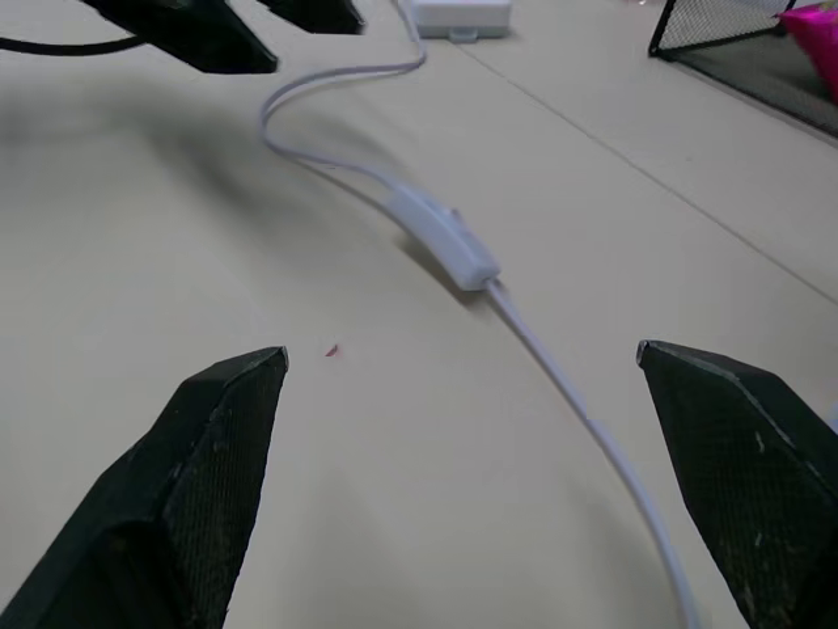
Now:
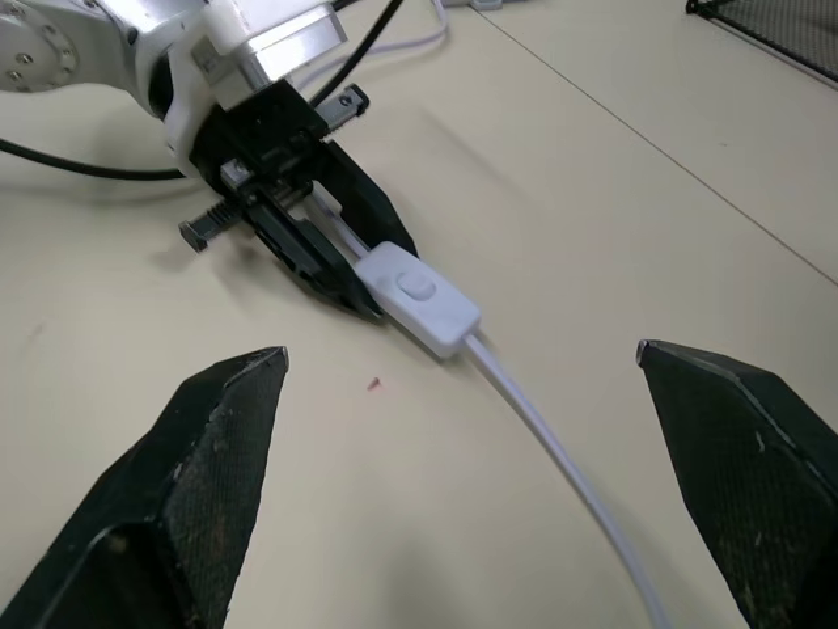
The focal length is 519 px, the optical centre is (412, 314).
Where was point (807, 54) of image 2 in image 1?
[763, 94]
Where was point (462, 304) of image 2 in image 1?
moved
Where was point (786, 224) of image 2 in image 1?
[757, 229]
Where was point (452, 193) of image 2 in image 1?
[425, 187]
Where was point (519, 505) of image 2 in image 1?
[488, 477]
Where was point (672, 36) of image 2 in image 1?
[639, 74]
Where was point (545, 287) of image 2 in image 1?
[518, 272]
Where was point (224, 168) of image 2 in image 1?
moved
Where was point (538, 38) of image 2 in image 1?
[513, 68]
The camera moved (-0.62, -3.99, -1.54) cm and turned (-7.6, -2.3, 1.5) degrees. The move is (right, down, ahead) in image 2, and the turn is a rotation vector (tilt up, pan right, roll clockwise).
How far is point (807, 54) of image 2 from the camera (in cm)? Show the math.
In image 1: (763, 94)
Lens distortion: small
Corrected for the turn = (763, 94) rotated by (7.6, 2.3, -1.5) degrees = (814, -12)
Disparity in y = -12 − 54 = -66 px
Pixels from centre = -12 − 314 = -326 px
Depth = (focal length × move down − pixels from centre × move ahead) / disparity = (519 × (-3.99) − (-326) × (-1.54)) / (-66) = (-2070.81 − 502.04) / (-66) = -2572.85 / (-66) = 39.0 cm
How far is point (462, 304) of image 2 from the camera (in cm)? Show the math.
In image 1: it moved, so can't triangulate
Depth by eye ≈ 21.4 cm
